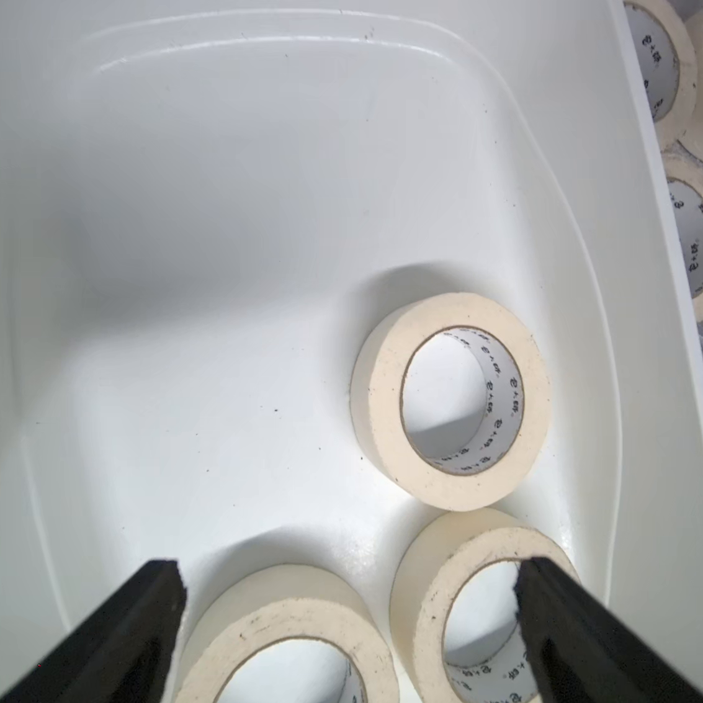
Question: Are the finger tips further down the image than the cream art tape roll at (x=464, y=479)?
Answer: yes

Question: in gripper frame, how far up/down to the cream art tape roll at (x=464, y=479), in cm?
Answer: down 7.9 cm

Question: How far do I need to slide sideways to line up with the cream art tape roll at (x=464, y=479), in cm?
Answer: right 6.5 cm

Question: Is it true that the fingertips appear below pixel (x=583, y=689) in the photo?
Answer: no

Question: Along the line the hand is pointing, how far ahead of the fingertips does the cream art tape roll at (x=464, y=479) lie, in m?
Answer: ~0.116 m

